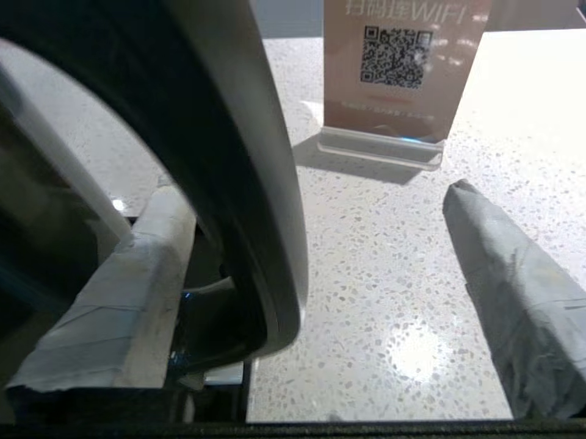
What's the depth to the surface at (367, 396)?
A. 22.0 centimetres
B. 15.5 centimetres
A. 22.0 centimetres
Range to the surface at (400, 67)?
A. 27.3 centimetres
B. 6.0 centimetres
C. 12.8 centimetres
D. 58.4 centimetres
A. 27.3 centimetres
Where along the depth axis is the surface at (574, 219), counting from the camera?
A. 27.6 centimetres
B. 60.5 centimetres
A. 27.6 centimetres
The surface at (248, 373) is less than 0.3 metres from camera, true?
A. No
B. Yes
B. Yes
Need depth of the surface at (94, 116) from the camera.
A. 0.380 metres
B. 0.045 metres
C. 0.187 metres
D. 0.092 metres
A. 0.380 metres
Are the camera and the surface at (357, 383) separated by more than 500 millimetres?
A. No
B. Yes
A. No
